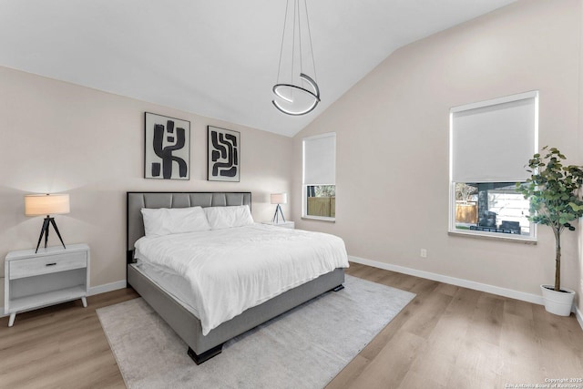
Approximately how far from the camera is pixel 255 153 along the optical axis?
5.11 meters

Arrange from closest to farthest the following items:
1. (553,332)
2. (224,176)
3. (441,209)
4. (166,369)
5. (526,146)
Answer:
(166,369) → (553,332) → (526,146) → (441,209) → (224,176)

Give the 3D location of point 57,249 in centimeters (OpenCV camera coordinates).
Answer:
(-263, 62, 273)

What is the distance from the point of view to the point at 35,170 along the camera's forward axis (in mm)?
2785

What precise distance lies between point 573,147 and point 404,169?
6.01 feet

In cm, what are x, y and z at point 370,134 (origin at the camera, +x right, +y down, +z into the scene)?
(144, -110, 442)

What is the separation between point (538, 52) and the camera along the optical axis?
2904mm

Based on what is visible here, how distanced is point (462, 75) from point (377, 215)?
242 centimetres

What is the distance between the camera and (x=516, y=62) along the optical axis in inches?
119

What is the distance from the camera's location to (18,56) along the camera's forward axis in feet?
8.51

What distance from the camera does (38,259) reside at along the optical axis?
2.53 metres

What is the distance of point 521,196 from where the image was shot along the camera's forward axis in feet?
10.2

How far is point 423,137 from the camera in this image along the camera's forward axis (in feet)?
12.4

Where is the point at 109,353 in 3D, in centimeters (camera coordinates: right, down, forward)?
(-150, 132, 201)

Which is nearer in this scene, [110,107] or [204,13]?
[204,13]

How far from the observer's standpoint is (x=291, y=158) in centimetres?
587

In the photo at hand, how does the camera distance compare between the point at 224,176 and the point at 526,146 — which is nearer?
the point at 526,146

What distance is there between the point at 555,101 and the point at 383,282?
303cm

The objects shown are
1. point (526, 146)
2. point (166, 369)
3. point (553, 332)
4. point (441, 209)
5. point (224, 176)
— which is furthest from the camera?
point (224, 176)

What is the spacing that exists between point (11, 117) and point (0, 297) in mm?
1959

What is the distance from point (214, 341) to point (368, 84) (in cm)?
451

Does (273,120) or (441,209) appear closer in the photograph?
(441,209)

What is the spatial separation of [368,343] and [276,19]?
3759mm
